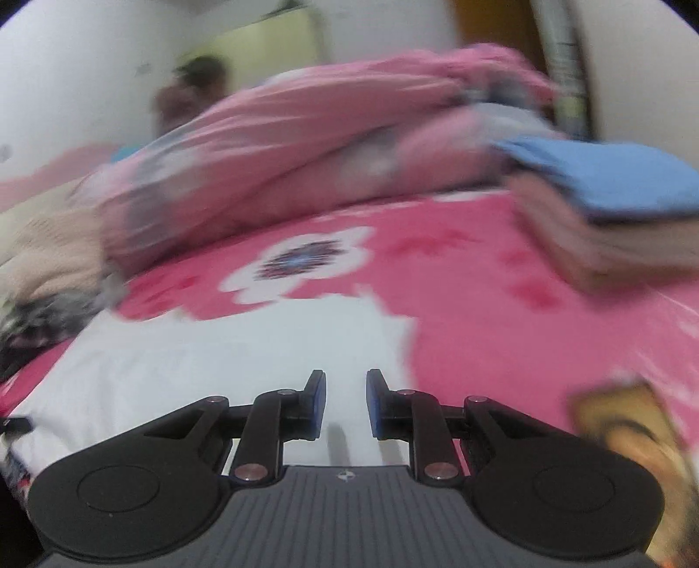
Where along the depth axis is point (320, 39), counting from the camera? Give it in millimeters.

1765 mm

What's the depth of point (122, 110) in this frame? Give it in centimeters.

129.2 cm

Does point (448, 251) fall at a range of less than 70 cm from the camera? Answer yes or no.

yes

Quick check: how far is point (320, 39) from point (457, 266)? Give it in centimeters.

230.2 cm

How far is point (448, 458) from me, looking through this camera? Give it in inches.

2.4 in

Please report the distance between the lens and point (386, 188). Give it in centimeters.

64.8 cm

